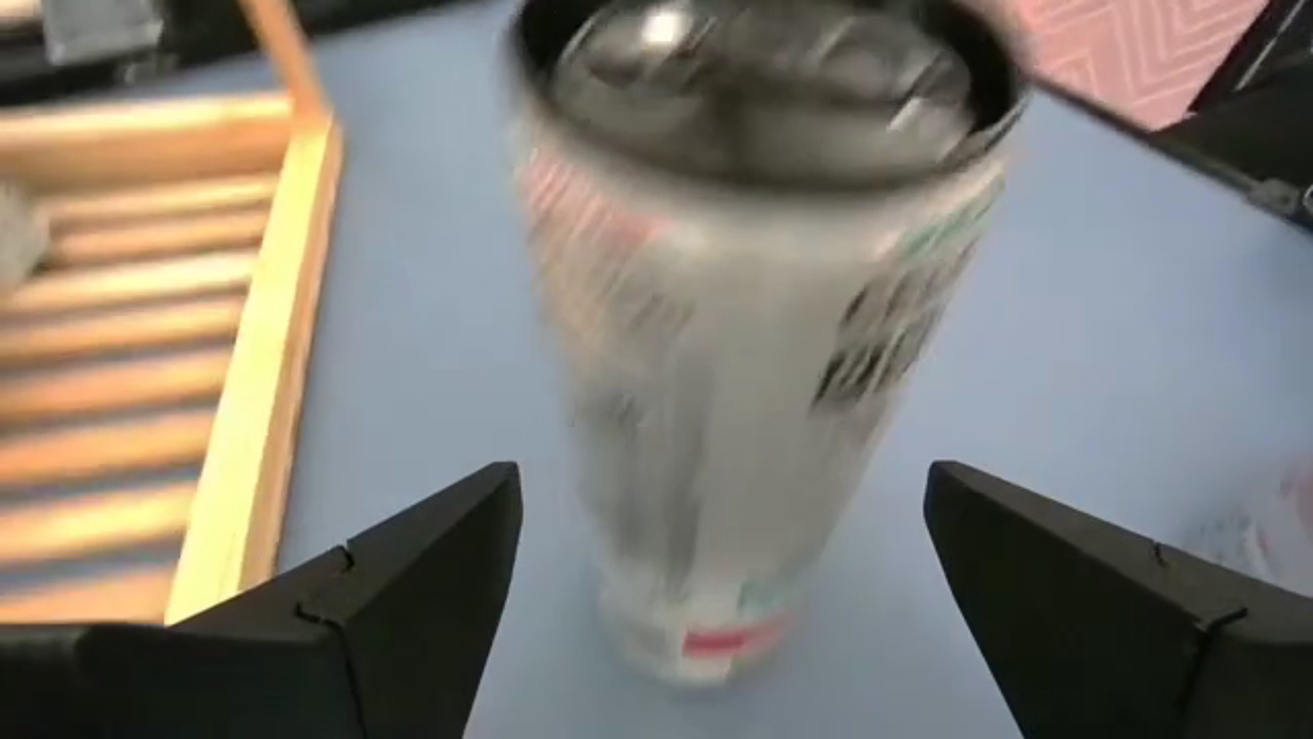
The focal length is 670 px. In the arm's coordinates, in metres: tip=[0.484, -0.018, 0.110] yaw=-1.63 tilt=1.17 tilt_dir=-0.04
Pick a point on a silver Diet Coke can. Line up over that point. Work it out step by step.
Silver Diet Coke can: at (708, 308)
Going straight down, the gripper lands at: (718, 701)
Offset right in the image ≈ -0.004 m
Offset up in the image ≈ -0.017 m, after correcting for the viewing angle (in raw pixels, the point is above the landing spot)
Image right, in the arm's axes = (cos(yaw), sin(yaw)) = (cos(-1.63), sin(-1.63)) = (-0.059, -0.998)
Image up, in the arm's axes = (-sin(yaw), cos(yaw)) = (0.998, -0.059)
Move = offset right × image right + offset up × image up = -0.004 × (-0.059, -0.998) + (-0.017) × (0.998, -0.059) = (-0.017, 0.005) m
New position = tip + move = (0.484, -0.018) + (-0.017, 0.005) = (0.467, -0.013) m
Length of the move = √((-0.017)² + 0.005²) = 0.018 m
Already lined up (within 0.02 m)? 0.018 < 0.02, so yes
